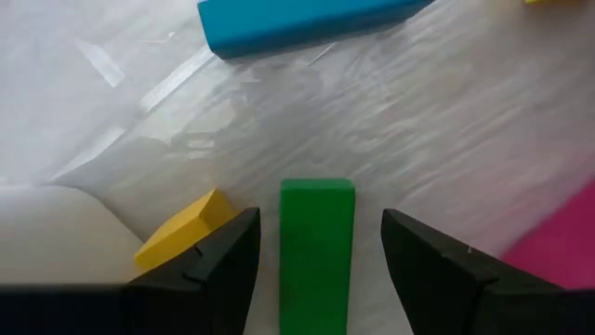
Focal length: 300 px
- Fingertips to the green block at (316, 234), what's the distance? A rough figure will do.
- roughly 1 cm
